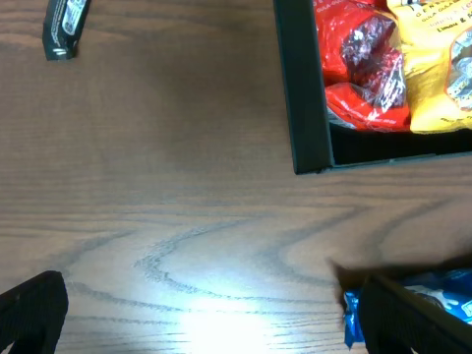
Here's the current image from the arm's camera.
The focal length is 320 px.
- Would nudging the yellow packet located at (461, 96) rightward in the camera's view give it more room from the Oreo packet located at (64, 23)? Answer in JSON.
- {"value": "yes"}
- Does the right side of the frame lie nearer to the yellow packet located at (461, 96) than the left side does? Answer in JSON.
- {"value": "yes"}
